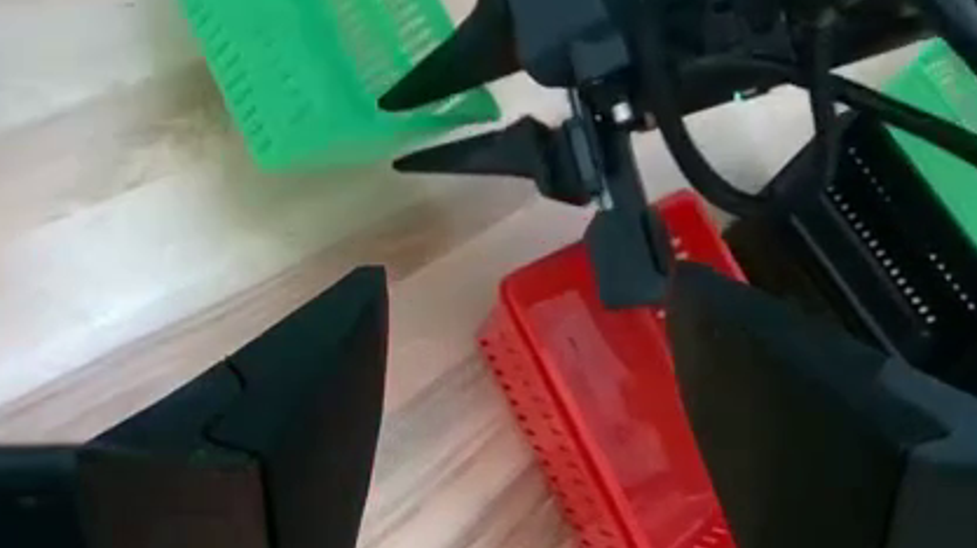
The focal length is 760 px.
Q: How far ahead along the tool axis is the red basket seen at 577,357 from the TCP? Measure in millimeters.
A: The approach depth from the fingertips to the red basket seen at 577,357 is about 210 mm.
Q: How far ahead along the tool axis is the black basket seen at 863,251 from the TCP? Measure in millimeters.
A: The approach depth from the fingertips to the black basket seen at 863,251 is about 320 mm.
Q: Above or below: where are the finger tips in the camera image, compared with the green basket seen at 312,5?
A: In the camera image, the finger tips are below the green basket seen at 312,5.
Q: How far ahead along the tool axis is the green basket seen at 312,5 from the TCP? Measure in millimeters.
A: The approach depth from the fingertips to the green basket seen at 312,5 is about 272 mm.
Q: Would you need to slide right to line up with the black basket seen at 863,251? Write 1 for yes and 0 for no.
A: 1
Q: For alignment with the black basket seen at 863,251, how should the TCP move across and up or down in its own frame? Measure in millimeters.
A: To line the gripper up with the black basket seen at 863,251 in its own frame, it should move 237 mm right and 150 mm down.
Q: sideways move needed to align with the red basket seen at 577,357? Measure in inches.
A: Relative to the jaws, the side-to-side position of the red basket seen at 577,357 is 1.8 in right.
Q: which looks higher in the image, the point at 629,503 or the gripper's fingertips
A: The gripper's fingertips are higher in the image.
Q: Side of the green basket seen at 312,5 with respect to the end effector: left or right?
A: With respect to the fingers, the green basket seen at 312,5 is located on the left.
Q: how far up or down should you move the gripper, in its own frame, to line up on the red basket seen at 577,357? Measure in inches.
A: The gripper's vertical error to the red basket seen at 577,357, expressed in its own frame, is 6.0 in down.
